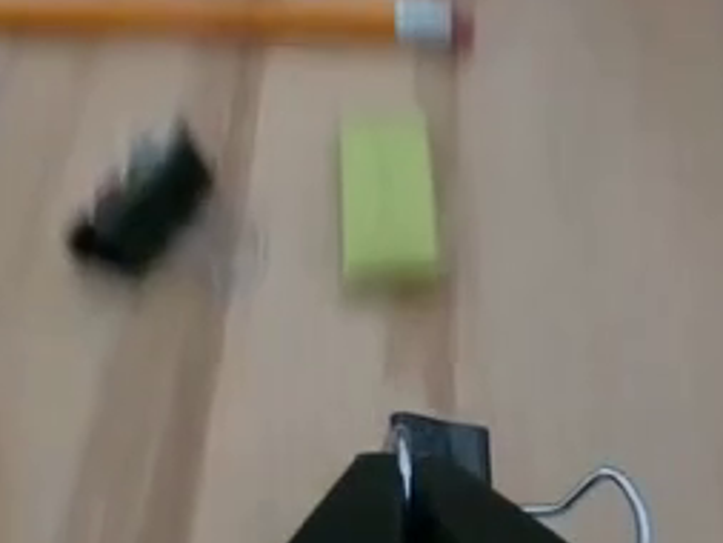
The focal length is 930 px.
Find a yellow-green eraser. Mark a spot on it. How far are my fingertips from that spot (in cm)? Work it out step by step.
Where the fingertips would meet: pixel (396, 490), depth ≈ 10.9 cm
Yellow-green eraser: pixel (390, 252), depth ≈ 19.2 cm
Forward = object depth - fingertip depth = 19.2 - 10.9 = 8.3 cm
Right of the fingertips ≈ 0.7 cm
Down from the fingertips ≈ -3.5 cm
Total distance = √(forward² + right² + down²) = √(8.3² + 0.7² + (-3.5)²) = 9.0 cm
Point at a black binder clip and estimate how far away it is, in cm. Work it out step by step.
Position in the image: (147, 204)
Edge pixels: (101, 265), (195, 143)
Size in the image = √((195 - 101)² + (265 - 143)²) = 154 px
Physical size ≈ 3.4 cm
Depth = focal length · physical size / size in the image = 930 · 3.4 / 154 = 20.5 cm
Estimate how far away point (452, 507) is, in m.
0.088
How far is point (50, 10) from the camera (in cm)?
25.2
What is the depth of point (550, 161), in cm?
20.7
